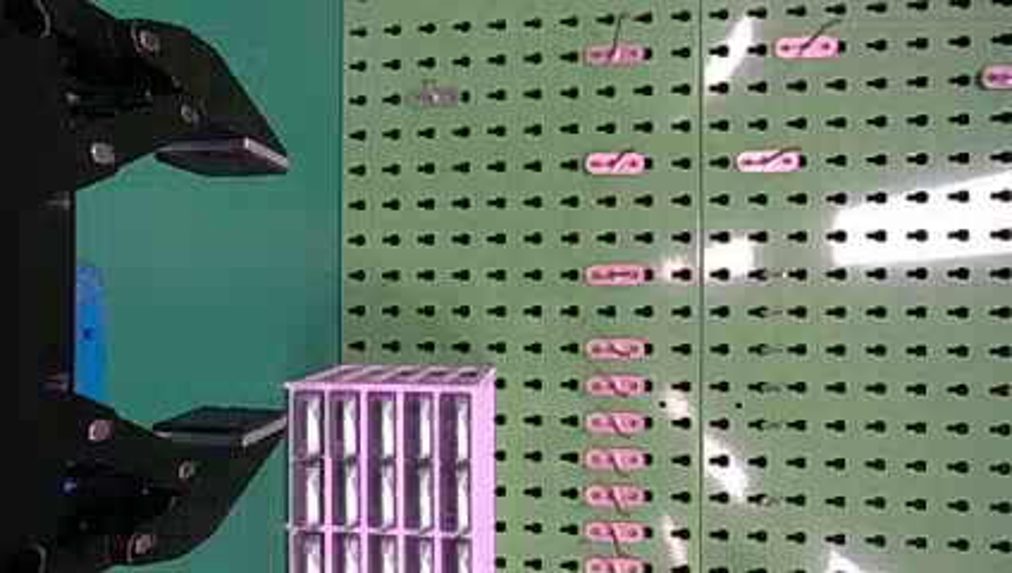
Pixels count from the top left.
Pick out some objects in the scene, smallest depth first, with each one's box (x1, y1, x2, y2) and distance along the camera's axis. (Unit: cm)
- blue plastic object: [74, 263, 107, 403]; 22.2 cm
- pink drawer cabinet: [286, 365, 496, 573]; 56.1 cm
- pink pegboard hook: [776, 36, 840, 60]; 66.8 cm
- pink pegboard hook: [738, 148, 804, 172]; 66.8 cm
- pink pegboard hook: [585, 150, 647, 177]; 68.6 cm
- pink pegboard hook: [585, 485, 649, 511]; 68.9 cm
- pink pegboard hook: [587, 413, 649, 437]; 69.3 cm
- pink pegboard hook: [587, 372, 647, 396]; 69.3 cm
- pink pegboard hook: [585, 45, 647, 67]; 69.4 cm
- pink pegboard hook: [585, 520, 649, 544]; 69.6 cm
- pink pegboard hook: [585, 449, 649, 473]; 69.6 cm
- pink pegboard hook: [585, 265, 649, 286]; 69.9 cm
- pink pegboard hook: [585, 339, 649, 361]; 70.0 cm

